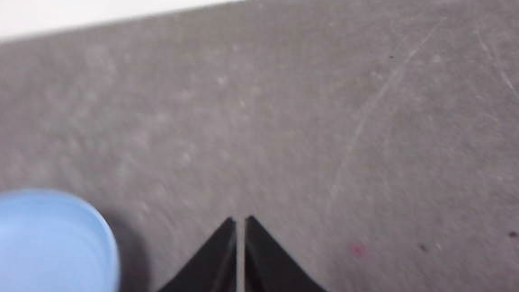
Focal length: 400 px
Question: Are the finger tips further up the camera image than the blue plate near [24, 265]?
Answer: yes

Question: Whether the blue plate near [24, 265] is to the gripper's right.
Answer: no

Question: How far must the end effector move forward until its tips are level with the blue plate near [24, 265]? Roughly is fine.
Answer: about 0.12 m

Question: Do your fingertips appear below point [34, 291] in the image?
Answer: no

